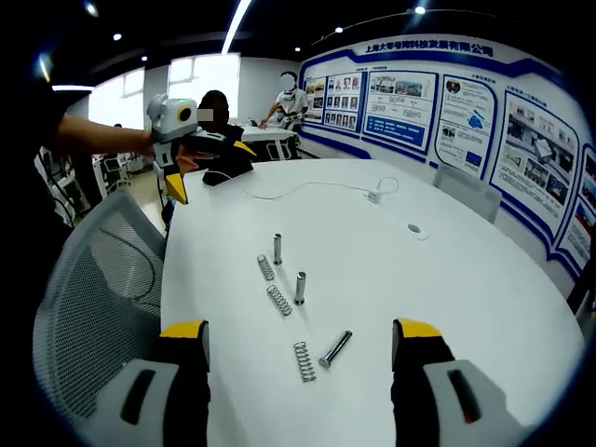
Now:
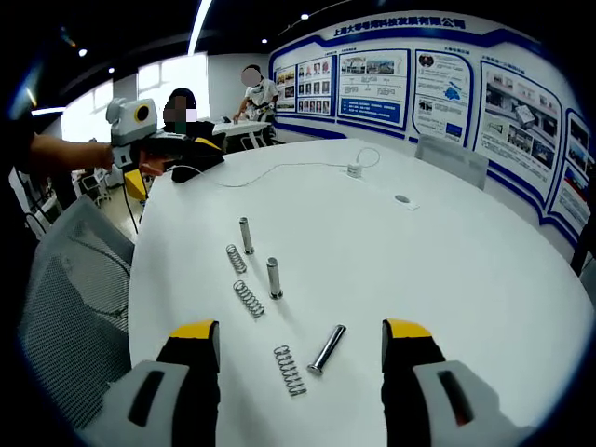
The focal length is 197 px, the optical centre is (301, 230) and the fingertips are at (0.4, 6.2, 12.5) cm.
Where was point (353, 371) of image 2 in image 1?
[354, 367]
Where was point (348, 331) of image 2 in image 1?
[353, 336]
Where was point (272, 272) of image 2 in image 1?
[299, 283]
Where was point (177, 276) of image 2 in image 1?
[209, 276]
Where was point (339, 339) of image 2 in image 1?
[346, 341]
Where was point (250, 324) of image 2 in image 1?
[279, 322]
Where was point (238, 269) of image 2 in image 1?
[267, 276]
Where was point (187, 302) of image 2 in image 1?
[215, 301]
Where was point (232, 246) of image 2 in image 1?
[262, 256]
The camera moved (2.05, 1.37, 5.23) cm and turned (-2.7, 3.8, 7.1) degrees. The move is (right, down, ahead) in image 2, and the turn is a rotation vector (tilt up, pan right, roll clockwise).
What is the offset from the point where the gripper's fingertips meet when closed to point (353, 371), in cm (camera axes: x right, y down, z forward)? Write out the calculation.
Same point in image 1: (354, 367)
Lens distortion: too large to triangulate
Depth ≈ 15.1 cm
Right of the camera ≈ 5.1 cm
Down from the camera ≈ 13.7 cm
Offset = (right, down, depth) − fingertips = (5.1, 13.7, 15.1) − (0.4, 6.2, 12.5) = (4.7, 7.5, 2.6) cm
Between the fingers? no
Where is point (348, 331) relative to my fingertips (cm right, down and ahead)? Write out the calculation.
Same point in image 1: (353, 336)
Lens distortion: too large to triangulate
Depth ≈ 18.9 cm
Right of the camera ≈ 5.1 cm
Down from the camera ≈ 10.9 cm
Offset = (right, down, depth) − fingertips = (5.1, 10.9, 18.9) − (0.4, 6.2, 12.5) = (4.7, 4.7, 6.4) cm
Between the fingers? no
